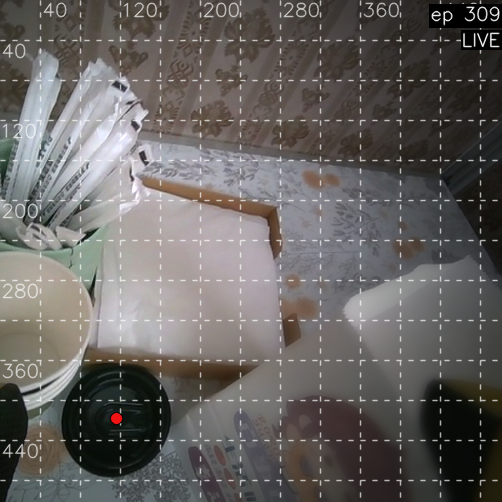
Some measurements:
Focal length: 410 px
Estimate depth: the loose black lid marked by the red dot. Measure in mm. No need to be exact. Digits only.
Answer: 355
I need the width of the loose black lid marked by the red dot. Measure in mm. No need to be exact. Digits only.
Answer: 89
